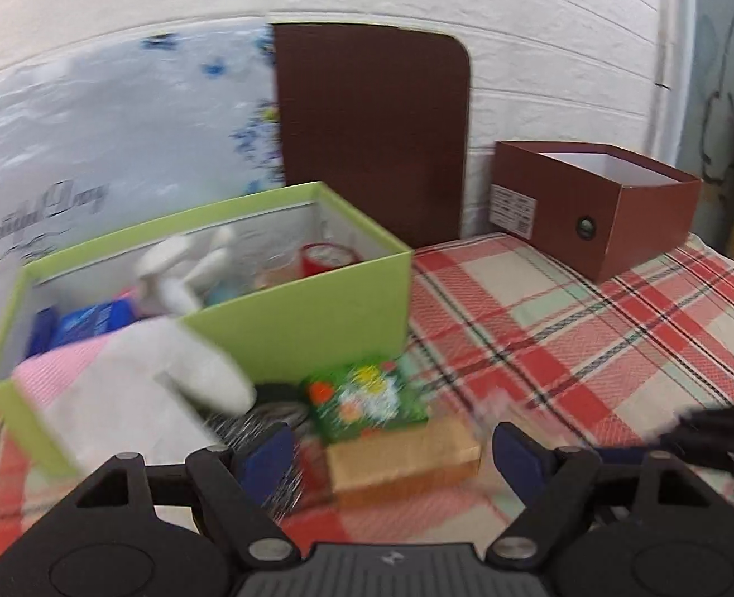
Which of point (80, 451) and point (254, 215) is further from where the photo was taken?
point (254, 215)

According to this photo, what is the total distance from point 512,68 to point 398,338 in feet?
1.239

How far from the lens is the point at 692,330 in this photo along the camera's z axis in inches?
12.90

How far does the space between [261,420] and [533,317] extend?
24.1 cm

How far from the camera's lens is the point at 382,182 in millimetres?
404

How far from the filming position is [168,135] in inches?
11.42

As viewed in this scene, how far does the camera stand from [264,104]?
31.7 centimetres

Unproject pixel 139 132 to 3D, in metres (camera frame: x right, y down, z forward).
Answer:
(-0.182, -0.135, 0.276)

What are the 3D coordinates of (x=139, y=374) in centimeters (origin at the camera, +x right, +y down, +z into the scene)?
(-11.2, 3.5, 17.9)

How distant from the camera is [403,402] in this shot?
0.246m

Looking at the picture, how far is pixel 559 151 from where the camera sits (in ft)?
1.702

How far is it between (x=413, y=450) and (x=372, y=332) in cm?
8.7

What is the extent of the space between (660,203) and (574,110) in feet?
0.704

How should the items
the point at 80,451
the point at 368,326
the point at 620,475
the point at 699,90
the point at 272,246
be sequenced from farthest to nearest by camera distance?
the point at 699,90 > the point at 272,246 > the point at 368,326 > the point at 80,451 > the point at 620,475

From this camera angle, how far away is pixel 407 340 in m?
0.317

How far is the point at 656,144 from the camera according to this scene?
2.028 feet

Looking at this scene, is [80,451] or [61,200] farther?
[61,200]

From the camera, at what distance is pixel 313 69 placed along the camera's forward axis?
320 mm

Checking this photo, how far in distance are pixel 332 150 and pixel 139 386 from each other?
26.9cm

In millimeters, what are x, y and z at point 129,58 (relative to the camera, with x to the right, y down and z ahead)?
(-186, -189, 244)

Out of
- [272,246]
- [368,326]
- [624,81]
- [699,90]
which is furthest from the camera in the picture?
[699,90]

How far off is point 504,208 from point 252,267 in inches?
11.80

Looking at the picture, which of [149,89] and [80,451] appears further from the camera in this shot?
[149,89]
